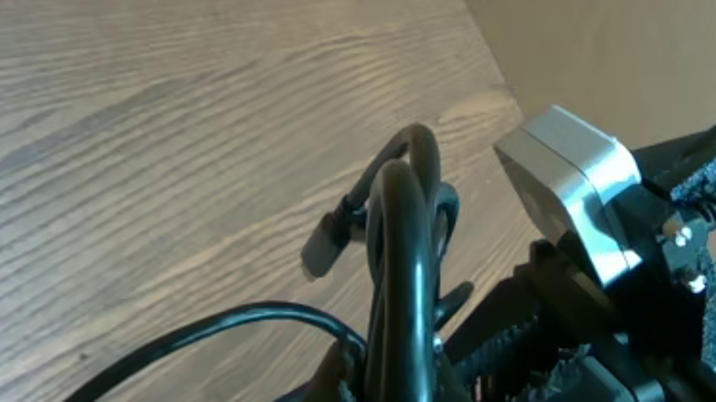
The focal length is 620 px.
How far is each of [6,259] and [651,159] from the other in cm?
31.7

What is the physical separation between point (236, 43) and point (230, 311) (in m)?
0.226

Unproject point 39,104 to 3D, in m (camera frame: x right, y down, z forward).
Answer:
(-0.188, -0.058, 0.376)

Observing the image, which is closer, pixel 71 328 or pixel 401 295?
pixel 401 295

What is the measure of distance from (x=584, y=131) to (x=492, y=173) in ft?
2.074

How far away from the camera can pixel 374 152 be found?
0.614m

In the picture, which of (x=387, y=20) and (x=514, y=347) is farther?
(x=387, y=20)

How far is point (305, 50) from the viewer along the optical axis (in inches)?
23.06

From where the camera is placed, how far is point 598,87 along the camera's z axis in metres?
0.862

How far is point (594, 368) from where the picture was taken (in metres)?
0.175

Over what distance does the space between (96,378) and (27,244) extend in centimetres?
8.1

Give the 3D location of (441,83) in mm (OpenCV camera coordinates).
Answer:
(105, -148, 769)

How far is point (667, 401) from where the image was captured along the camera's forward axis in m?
0.169

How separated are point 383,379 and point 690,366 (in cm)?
13.1

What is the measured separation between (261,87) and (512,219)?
1.302 ft

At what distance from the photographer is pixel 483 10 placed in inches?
35.81

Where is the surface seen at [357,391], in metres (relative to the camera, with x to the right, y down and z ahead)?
(0.000, 0.025, 0.083)

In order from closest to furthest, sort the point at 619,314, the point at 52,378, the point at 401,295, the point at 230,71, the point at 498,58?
1. the point at 401,295
2. the point at 619,314
3. the point at 52,378
4. the point at 230,71
5. the point at 498,58

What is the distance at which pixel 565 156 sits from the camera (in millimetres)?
165

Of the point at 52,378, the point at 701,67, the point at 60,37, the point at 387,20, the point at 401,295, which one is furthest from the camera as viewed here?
the point at 701,67

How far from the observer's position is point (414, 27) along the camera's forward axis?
2.515 ft

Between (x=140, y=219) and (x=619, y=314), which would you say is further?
(x=140, y=219)

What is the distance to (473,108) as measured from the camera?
81.2cm
